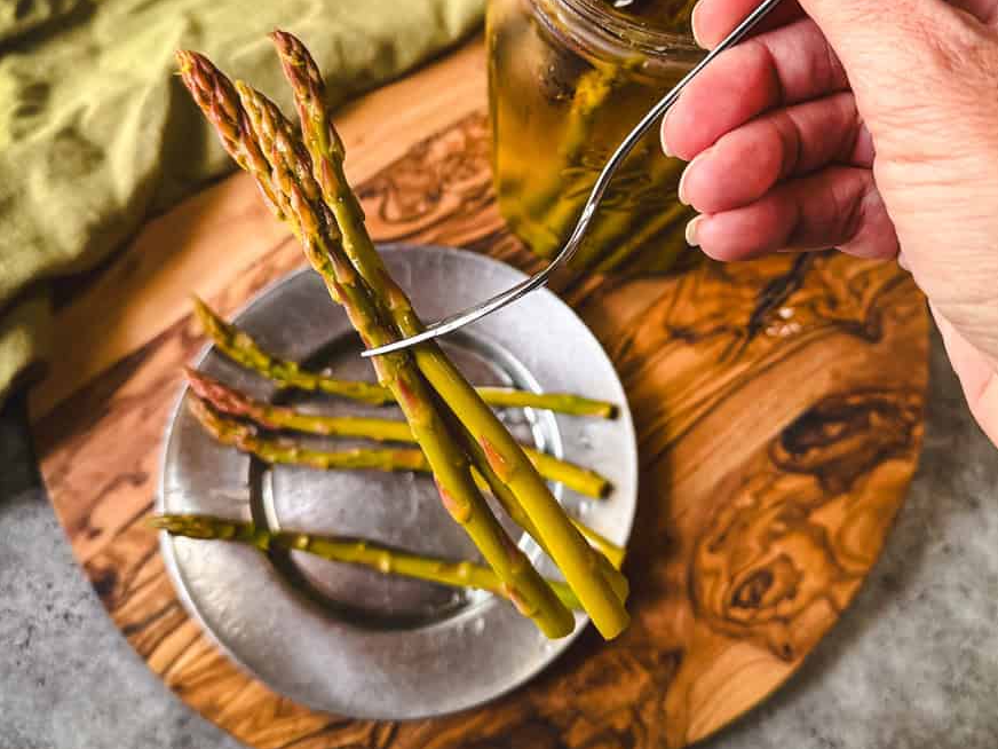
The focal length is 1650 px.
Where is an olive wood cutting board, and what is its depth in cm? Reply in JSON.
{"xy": [706, 422], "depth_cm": 50.3}
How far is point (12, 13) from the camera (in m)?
0.519
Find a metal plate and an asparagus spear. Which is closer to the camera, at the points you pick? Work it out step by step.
Metal plate: at (404, 510), depth ≈ 48.9 cm
Asparagus spear: at (436, 362), depth ≈ 41.4 cm
Comparison: 41.4 < 48.9
Closer: asparagus spear
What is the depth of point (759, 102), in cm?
46.3
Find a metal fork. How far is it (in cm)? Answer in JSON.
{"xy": [650, 121], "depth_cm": 42.9}
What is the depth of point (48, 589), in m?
0.531
